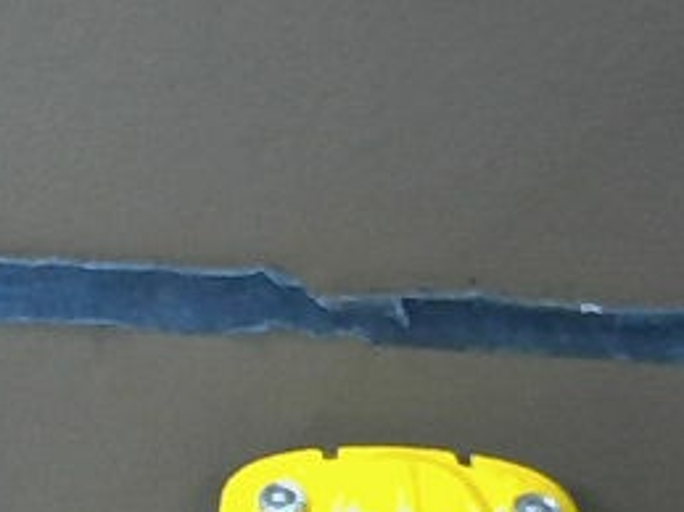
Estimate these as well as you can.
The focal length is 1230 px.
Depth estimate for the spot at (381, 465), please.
Around 0.160 m.
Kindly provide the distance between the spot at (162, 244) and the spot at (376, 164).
Around 0.031 m.
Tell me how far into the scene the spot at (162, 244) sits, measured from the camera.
Around 0.168 m.
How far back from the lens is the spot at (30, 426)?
Around 0.168 m.
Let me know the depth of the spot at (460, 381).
Around 0.173 m.
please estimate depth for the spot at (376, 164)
Around 0.169 m.
